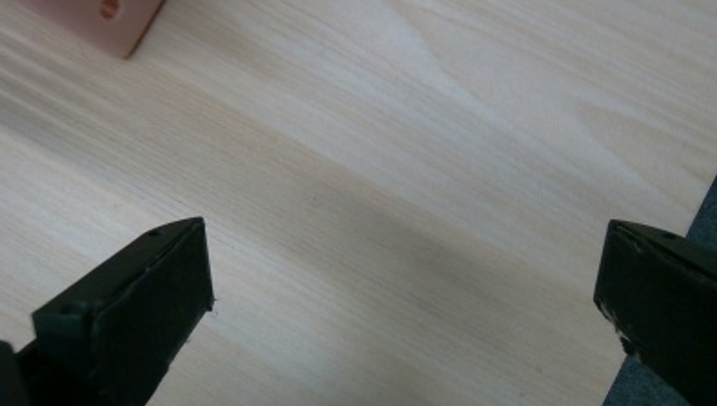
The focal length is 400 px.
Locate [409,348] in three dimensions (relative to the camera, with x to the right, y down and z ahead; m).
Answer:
(0.020, 0.056, 0.150)

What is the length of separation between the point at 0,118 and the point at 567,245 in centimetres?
23.6

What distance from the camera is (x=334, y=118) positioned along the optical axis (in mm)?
159

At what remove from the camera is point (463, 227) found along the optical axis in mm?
153

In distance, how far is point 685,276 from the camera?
6.4 cm

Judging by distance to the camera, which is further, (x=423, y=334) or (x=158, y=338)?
(x=423, y=334)

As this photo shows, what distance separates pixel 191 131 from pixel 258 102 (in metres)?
0.030

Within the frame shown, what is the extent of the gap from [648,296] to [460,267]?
0.267ft

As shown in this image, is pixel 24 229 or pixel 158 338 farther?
pixel 24 229

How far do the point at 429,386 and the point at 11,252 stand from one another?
0.176m

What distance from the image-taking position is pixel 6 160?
165mm

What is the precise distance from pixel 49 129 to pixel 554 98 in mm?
206

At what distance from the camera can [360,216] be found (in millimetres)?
155

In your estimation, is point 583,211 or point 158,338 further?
point 583,211

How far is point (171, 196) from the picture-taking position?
0.525 ft

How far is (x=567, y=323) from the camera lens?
0.148m

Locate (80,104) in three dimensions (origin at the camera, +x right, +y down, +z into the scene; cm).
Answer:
(-11.5, -4.1, 16.5)

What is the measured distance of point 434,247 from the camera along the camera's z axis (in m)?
0.153

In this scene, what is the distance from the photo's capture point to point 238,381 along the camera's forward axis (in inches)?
6.04

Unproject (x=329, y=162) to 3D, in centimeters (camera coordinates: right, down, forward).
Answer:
(-1.1, -1.6, 15.8)

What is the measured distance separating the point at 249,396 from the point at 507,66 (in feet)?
0.541
